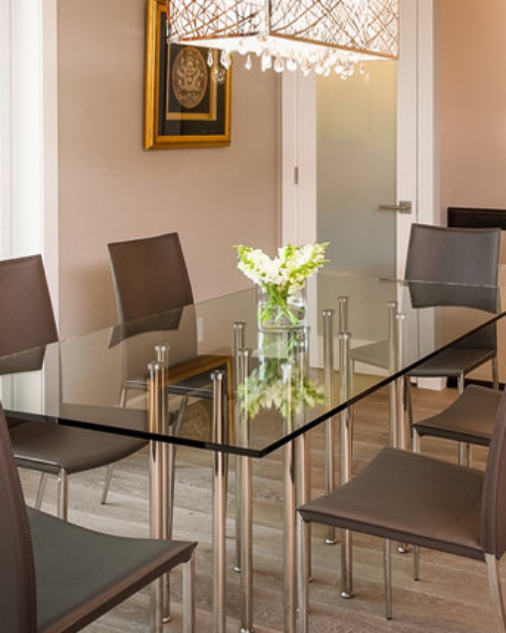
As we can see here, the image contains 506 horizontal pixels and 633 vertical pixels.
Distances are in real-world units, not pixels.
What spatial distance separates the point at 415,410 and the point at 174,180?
1546 mm

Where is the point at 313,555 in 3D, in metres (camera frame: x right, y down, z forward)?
(0.20, 0.75, 3.28)

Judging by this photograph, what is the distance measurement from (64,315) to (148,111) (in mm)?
991

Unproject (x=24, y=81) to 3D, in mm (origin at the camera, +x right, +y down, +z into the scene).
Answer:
(-874, -904, 3955)

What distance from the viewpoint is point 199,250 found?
4981 millimetres

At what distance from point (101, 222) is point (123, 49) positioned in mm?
746

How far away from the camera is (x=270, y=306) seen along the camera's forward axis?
2.92m

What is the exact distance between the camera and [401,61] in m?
5.02

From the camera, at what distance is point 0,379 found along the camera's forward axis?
258 centimetres

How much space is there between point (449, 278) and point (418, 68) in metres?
1.43

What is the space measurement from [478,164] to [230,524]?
9.73 ft

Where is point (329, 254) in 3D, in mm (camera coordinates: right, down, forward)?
(417, -337, 5486)

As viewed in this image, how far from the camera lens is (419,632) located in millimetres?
2712

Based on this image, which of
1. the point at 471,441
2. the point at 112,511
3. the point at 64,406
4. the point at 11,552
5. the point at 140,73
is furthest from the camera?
the point at 140,73

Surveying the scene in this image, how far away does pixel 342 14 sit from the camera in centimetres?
308

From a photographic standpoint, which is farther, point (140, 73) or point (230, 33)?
point (140, 73)

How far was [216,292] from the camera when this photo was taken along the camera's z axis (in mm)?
5113

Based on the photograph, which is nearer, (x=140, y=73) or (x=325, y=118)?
(x=140, y=73)

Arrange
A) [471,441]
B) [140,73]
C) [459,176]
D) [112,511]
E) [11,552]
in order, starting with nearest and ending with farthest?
[11,552] < [471,441] < [112,511] < [140,73] < [459,176]

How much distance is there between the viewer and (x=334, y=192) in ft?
17.6

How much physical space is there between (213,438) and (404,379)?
1219mm

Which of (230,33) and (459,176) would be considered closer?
(230,33)

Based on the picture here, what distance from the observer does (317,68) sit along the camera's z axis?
11.5 feet
